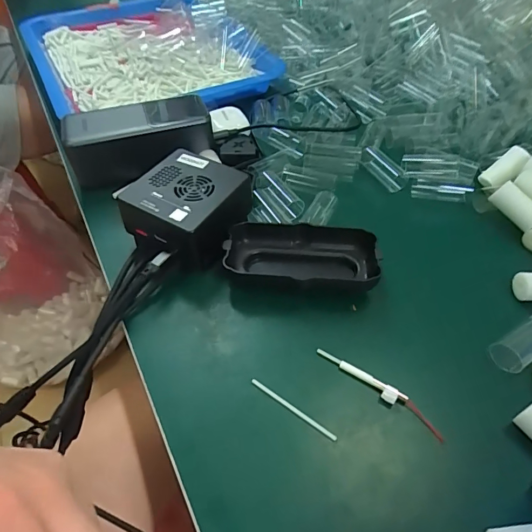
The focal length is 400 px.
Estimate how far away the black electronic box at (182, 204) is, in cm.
31.9
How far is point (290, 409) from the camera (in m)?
0.242
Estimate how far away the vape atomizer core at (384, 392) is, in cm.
24.9
